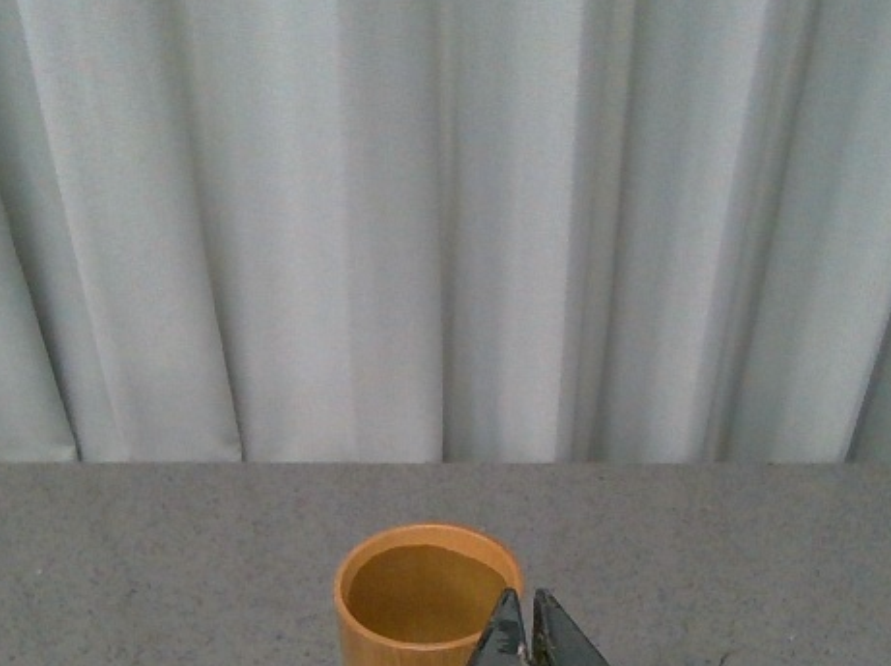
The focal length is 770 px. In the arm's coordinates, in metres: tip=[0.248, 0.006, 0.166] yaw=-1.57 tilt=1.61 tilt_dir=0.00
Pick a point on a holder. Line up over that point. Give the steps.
Holder: at (414, 657)
Where the gripper would land: below the picture
Offset right in the picture ~ -0.024 m
Offset up in the picture ~ 0.153 m
Picture right, in the arm's axes = (cos(yaw), sin(yaw)) = (cos(-1.57), sin(-1.57)) = (0.001, -1.000)
Picture up, in the arm's axes = (-sin(yaw), cos(yaw)) = (1.000, 0.001)
Move = offset right * picture right + offset up * picture up = -0.024 * (0.001, -1.000) + 0.153 * (1.000, 0.001) = (0.153, 0.024) m
New position = tip + move = (0.248, 0.006) + (0.153, 0.024) = (0.401, 0.030) m
Length of the move = sqrt(0.153**2 + 0.024**2) = 0.155 m
Lined up before the move (within 0.02 m)? 0.155 >= 0.02, so no
